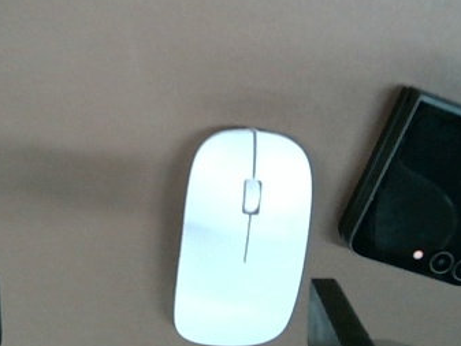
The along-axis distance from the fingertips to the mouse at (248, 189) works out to 0.070 metres.
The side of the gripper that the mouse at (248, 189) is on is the right.
